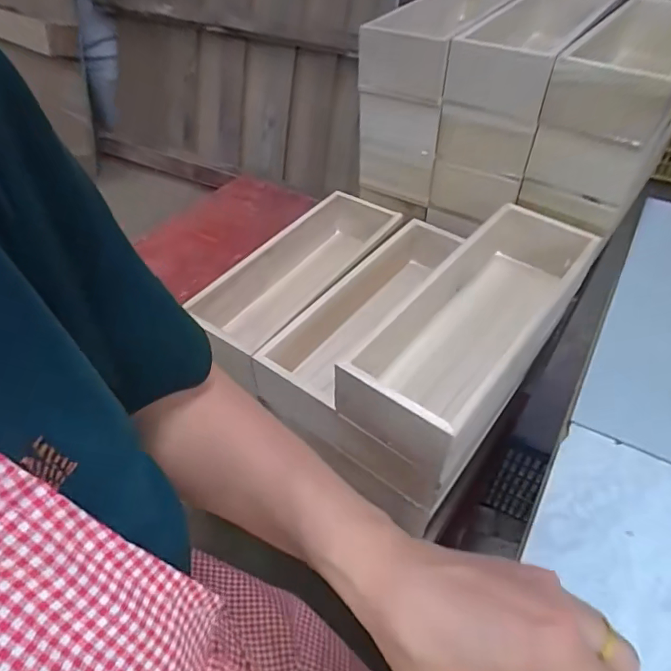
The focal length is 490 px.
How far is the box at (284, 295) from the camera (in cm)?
57.7
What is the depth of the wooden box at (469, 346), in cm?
44.3
